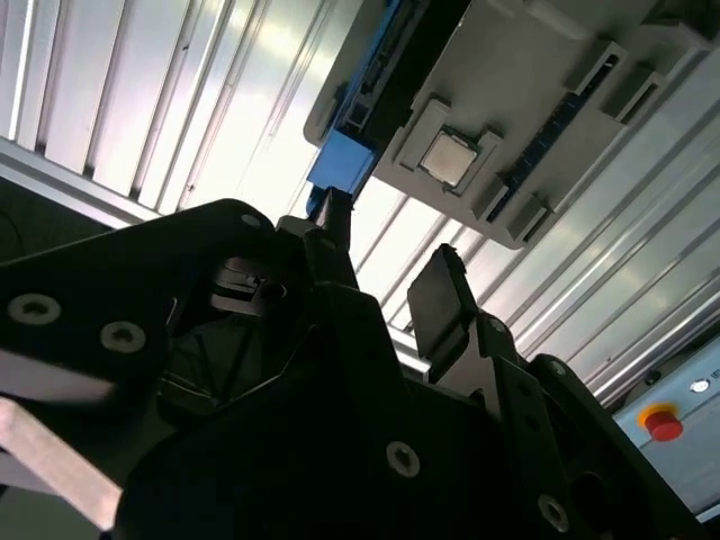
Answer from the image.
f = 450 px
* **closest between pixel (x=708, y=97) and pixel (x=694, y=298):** pixel (x=708, y=97)
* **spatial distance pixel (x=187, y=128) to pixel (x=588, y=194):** 32.7 centimeters
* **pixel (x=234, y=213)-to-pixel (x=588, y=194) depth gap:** 25.3 centimeters
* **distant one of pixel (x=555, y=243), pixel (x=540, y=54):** pixel (x=555, y=243)
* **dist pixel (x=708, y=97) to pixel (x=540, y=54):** 13.1 centimeters
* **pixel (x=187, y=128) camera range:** 34.9 centimeters
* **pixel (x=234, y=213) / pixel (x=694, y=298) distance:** 45.8 centimeters
